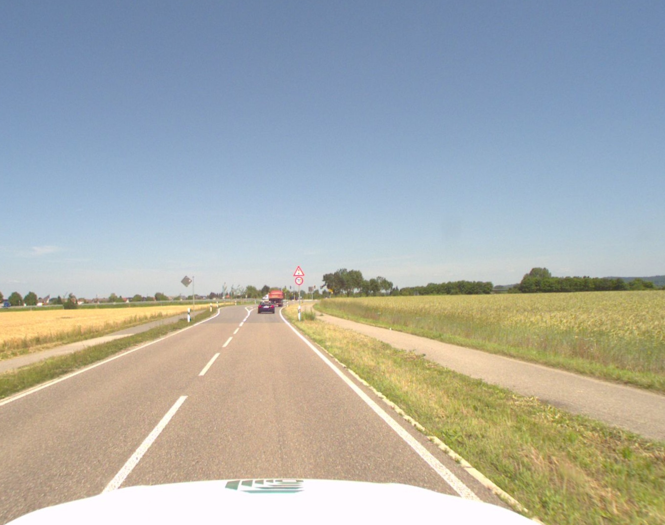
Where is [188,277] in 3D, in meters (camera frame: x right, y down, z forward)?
(-10.42, 1.04, 33.28)

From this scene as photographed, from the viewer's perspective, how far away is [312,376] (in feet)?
30.2

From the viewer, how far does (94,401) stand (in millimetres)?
6726

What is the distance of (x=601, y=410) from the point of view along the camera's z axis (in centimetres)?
809

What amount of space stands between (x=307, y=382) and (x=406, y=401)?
7.01ft

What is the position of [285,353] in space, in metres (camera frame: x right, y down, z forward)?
(-1.34, 2.45, 12.91)

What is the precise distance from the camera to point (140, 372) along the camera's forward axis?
9.60 metres

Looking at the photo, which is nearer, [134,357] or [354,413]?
[354,413]

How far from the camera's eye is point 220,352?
43.3ft

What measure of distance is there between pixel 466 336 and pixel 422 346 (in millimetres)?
3314

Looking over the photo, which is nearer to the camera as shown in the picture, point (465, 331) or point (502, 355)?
point (502, 355)

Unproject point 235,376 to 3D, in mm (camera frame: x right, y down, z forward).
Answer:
(-1909, 2179, 8994)

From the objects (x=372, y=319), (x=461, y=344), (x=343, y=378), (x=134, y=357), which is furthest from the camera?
(x=372, y=319)

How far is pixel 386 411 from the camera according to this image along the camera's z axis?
646cm

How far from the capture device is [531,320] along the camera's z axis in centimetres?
1834

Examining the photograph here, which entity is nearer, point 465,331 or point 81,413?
point 81,413

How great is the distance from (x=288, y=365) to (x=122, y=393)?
411cm

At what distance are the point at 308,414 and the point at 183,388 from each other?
282cm

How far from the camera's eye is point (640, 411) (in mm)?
8078

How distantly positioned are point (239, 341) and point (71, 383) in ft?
27.4

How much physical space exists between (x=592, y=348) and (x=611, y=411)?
7243mm

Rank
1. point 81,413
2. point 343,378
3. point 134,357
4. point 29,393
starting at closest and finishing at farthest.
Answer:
point 81,413 → point 29,393 → point 343,378 → point 134,357

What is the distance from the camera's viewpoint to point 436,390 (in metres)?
8.15
